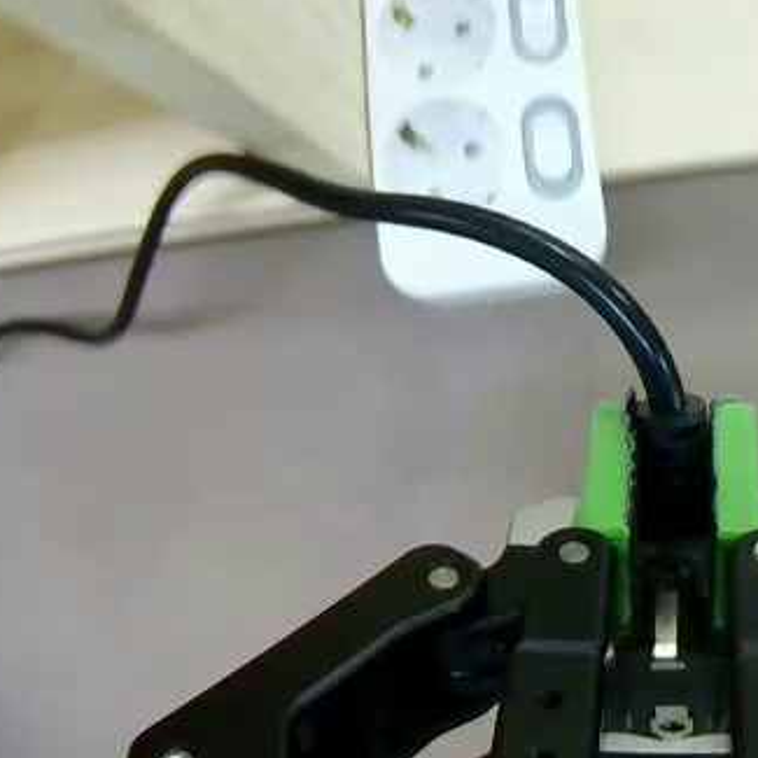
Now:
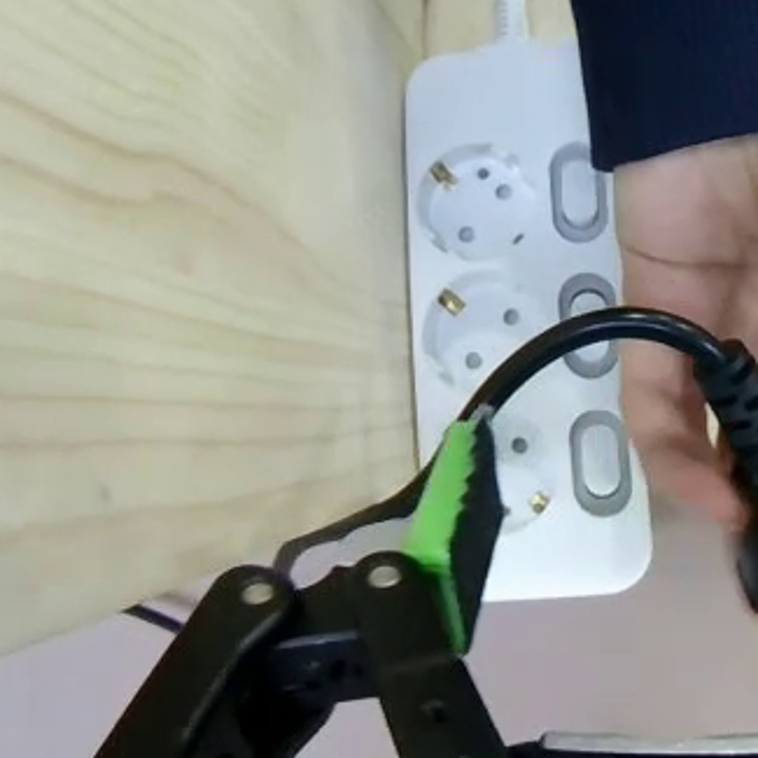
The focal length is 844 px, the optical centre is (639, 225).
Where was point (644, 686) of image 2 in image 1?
hidden
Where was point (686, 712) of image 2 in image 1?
hidden
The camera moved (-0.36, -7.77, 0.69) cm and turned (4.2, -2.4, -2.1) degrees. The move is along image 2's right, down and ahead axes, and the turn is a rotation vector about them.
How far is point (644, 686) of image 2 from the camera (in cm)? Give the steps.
Same point in image 1: hidden, so can't triangulate
Depth by eye ≈ 31.6 cm
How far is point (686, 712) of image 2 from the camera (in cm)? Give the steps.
Same point in image 1: hidden, so can't triangulate
Depth by eye ≈ 31.4 cm
